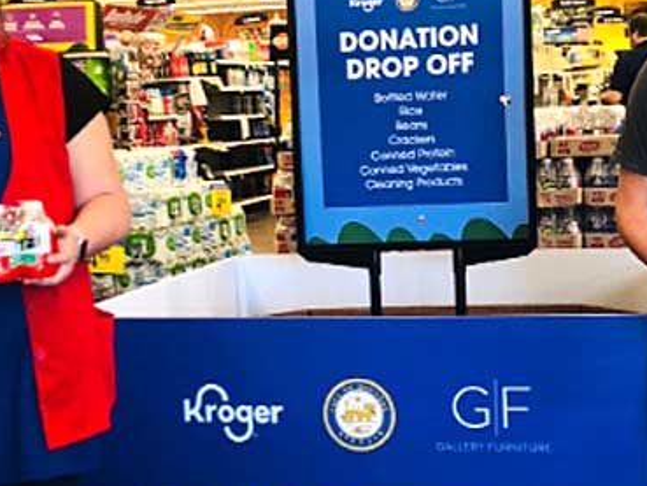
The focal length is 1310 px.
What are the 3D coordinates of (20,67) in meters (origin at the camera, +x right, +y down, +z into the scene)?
(-0.50, -0.29, 2.17)

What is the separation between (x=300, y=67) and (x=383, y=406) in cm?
76

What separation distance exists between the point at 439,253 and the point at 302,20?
806 mm

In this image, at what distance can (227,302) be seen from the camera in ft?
10.5

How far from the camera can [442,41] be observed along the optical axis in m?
2.62

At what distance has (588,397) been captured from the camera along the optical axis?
89.0 inches

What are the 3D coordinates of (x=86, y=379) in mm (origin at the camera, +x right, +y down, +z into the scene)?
(-392, 227, 2173)

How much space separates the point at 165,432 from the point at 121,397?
0.36 feet

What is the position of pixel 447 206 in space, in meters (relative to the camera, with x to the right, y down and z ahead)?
(0.25, -0.08, 2.67)

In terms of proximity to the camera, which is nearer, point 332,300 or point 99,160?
point 99,160

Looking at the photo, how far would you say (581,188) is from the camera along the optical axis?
234 inches

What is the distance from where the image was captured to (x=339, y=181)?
2.74 meters

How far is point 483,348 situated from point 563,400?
17 centimetres

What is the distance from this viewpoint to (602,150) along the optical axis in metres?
5.92

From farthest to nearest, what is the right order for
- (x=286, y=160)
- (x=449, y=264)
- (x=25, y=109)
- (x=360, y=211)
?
(x=286, y=160) → (x=449, y=264) → (x=360, y=211) → (x=25, y=109)

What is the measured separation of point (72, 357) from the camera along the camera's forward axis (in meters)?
2.15

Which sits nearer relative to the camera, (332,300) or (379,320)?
(379,320)

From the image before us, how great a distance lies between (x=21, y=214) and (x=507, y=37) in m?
1.07

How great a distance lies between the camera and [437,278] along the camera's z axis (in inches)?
127

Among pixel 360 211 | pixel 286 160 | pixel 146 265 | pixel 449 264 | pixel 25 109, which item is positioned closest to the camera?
pixel 25 109

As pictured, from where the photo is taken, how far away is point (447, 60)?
2.62m

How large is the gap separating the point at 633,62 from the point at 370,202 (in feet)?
14.8

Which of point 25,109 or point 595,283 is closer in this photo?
point 25,109
